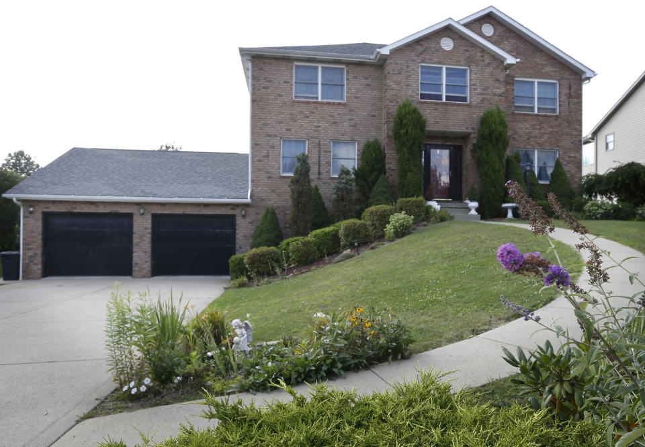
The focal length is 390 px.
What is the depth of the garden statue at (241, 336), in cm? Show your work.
Endpoints: (238, 318), (240, 352)
Physical span ≈ 33.3 cm
Apparent span = √((240 − 238)² + (352 − 318)²) = 34 px
Distance from the camera = focal length × physical span ÷ apparent span = 390 × 33.3 ÷ 34 = 382.0 cm
